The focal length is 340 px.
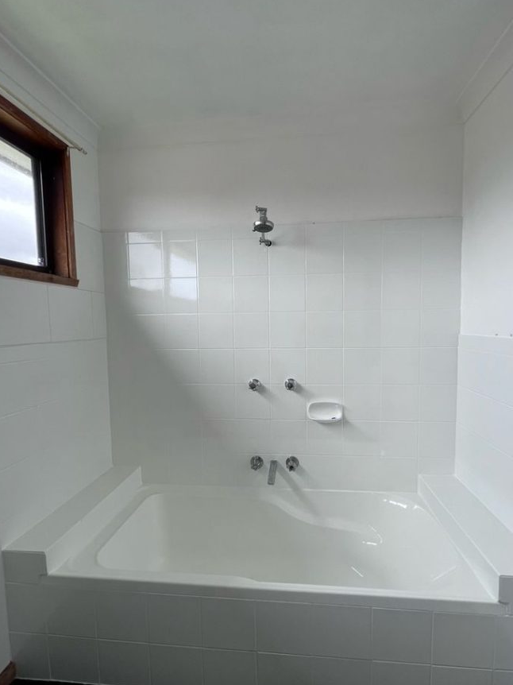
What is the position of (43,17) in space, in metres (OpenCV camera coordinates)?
(-0.73, -1.11, 1.24)

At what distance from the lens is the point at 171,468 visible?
78.7 inches

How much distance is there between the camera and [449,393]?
1739mm

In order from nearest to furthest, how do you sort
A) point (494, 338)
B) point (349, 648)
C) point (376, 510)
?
point (349, 648) → point (494, 338) → point (376, 510)

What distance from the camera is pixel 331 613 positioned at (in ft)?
3.77

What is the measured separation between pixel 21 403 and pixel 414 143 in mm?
2154

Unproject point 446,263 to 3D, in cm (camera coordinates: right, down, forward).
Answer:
(97, -40, 171)

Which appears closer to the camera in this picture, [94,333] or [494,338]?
[494,338]

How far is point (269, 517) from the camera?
1.85m

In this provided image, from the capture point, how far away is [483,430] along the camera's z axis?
1.49 m

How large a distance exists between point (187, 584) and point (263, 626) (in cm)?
30

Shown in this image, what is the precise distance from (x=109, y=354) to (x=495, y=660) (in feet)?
6.91

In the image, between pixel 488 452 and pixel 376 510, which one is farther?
pixel 376 510

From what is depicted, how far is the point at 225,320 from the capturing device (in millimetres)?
1884

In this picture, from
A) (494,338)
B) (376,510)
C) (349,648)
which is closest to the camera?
(349,648)

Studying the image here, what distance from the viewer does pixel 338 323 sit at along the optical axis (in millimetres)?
1799

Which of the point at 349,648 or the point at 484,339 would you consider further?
the point at 484,339

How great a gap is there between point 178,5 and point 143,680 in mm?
2357

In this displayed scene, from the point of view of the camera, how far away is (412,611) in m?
1.11

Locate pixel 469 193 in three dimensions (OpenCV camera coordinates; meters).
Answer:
(1.03, -0.72, 1.62)

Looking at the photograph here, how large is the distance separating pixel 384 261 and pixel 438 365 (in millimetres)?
607

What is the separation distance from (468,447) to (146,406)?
1.71 meters

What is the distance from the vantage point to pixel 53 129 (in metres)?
1.59
